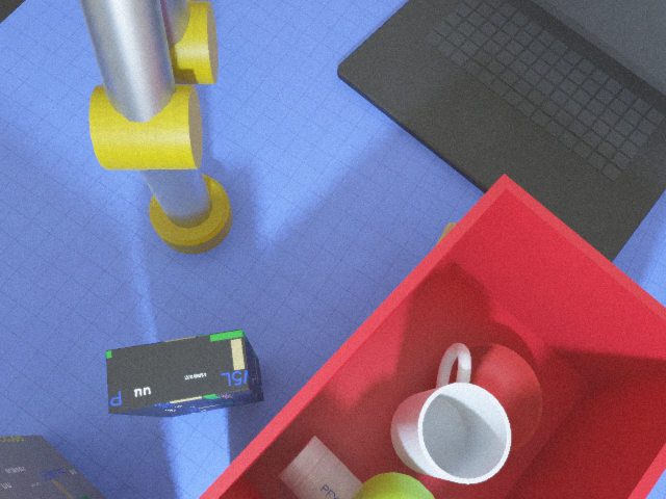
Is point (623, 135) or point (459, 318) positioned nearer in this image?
point (459, 318)

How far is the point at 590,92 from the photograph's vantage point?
61.7cm

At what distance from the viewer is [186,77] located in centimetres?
39.5

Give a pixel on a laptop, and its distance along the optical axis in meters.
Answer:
(533, 100), 0.609 meters

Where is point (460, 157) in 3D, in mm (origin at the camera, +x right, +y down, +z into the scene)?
(136, -98, 581)

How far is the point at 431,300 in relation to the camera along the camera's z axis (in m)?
0.54

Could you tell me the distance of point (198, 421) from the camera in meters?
0.49

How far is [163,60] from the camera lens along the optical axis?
13.35 inches

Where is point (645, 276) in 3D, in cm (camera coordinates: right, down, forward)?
(32.6, 2.8, 56.6)

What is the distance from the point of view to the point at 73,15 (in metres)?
0.62

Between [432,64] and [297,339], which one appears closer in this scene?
[297,339]

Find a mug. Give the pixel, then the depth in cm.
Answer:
(453, 426), 47.1 cm

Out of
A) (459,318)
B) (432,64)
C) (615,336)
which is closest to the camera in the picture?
(615,336)

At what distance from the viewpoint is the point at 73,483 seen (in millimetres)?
441

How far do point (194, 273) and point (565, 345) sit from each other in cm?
36.0

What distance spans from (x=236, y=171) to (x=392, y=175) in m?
0.17

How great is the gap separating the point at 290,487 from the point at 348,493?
0.157 ft

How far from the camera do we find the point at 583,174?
585 mm

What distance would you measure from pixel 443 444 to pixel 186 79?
14.23 inches

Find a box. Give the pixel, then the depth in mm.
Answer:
(183, 375), 341 mm
